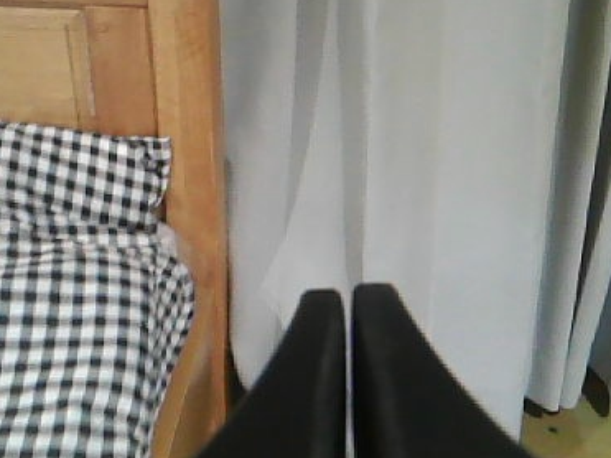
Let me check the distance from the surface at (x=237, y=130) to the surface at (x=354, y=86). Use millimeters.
Approximately 163 mm.
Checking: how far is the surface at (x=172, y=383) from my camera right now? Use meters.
About 0.844 m.
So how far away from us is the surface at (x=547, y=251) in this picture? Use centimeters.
The depth is 116.6 cm.
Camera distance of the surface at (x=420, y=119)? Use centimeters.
Somewhere near 95.8 cm.
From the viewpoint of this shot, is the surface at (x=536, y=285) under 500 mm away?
Nope
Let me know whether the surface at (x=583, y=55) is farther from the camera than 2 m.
Nope
